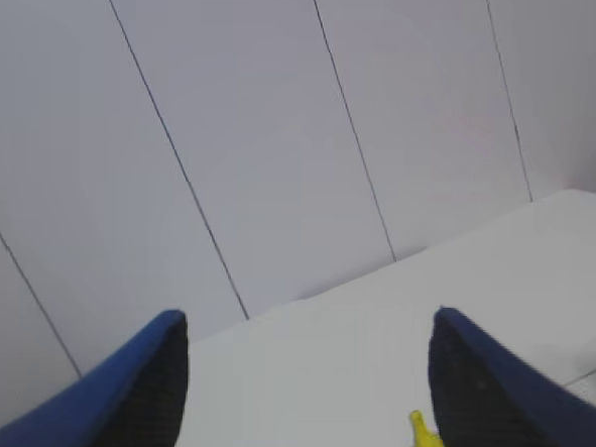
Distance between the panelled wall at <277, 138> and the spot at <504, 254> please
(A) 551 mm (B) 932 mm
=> (A) 551 mm
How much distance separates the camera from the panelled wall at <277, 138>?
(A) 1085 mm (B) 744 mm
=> (A) 1085 mm
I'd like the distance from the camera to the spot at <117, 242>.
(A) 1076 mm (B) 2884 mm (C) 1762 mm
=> (A) 1076 mm
